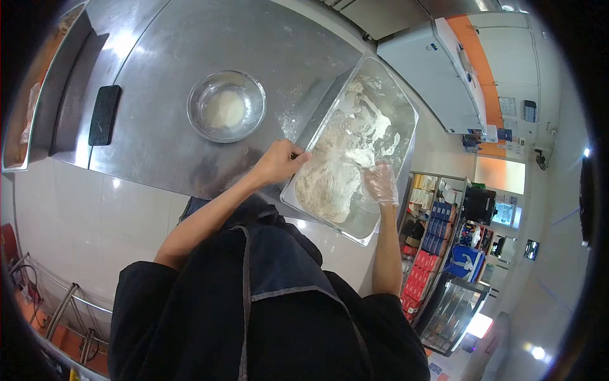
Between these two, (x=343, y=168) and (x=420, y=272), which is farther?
(x=420, y=272)

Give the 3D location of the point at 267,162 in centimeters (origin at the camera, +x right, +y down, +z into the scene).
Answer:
(-5.5, -6.6, 34.9)

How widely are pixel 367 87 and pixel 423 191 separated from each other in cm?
180.9

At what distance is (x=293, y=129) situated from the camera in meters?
0.534

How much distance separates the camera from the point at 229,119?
448mm

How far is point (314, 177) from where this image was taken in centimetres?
57.1

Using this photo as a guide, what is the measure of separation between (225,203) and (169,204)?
97.1cm

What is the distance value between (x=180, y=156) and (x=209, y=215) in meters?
0.208

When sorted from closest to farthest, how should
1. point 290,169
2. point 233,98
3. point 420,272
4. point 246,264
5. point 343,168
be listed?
1. point 246,264
2. point 290,169
3. point 233,98
4. point 343,168
5. point 420,272

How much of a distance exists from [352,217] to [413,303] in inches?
71.15

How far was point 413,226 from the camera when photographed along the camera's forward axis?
6.958 feet

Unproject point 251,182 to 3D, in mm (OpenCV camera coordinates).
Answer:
(-82, -30, 341)

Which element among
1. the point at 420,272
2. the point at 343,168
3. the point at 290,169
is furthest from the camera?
the point at 420,272

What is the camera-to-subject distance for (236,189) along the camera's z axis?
337 millimetres

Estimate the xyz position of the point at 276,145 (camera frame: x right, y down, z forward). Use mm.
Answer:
(-41, -104, 368)

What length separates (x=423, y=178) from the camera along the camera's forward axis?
185.2cm

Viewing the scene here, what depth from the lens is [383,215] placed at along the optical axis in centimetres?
40.8

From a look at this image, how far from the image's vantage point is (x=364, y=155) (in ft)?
1.418

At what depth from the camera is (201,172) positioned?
1.451 feet

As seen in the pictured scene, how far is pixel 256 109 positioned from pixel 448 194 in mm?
2272

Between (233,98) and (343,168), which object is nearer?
(233,98)

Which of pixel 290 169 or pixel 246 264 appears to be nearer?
pixel 246 264

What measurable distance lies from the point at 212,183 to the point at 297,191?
226mm
